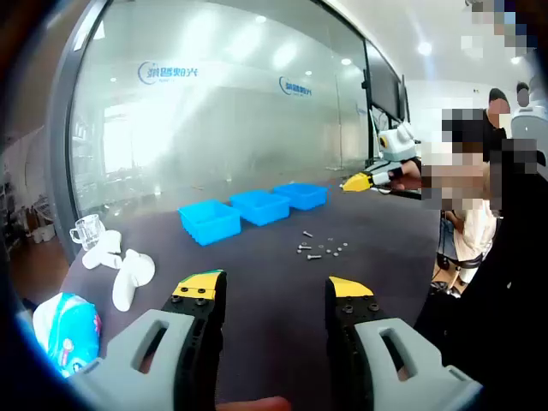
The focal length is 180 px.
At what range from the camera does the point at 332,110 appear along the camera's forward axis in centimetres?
106.7

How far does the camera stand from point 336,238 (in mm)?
378

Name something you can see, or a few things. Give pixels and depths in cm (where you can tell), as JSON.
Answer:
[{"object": "dark counter", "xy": [265, 282], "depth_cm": 25.3}, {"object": "frosted glass wall", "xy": [223, 111]}]

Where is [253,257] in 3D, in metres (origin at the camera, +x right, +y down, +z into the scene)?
(-0.047, 0.108, 0.324)

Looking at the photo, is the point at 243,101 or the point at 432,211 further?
the point at 243,101

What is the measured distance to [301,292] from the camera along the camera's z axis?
0.757 feet

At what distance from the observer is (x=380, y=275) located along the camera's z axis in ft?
0.79

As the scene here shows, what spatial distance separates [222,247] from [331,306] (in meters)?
0.32

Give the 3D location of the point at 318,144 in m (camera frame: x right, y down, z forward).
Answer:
(0.235, -0.326, 1.026)

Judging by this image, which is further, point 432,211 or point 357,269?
point 432,211

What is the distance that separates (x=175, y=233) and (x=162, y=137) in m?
0.34

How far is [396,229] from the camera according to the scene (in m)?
0.38

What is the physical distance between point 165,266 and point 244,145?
0.58 meters

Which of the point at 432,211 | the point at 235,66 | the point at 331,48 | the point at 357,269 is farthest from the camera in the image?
the point at 331,48

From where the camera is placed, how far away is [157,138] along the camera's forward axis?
49.9 cm

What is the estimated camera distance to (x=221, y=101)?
0.62 metres

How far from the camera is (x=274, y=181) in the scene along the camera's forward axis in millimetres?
872

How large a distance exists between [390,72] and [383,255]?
4.031 ft
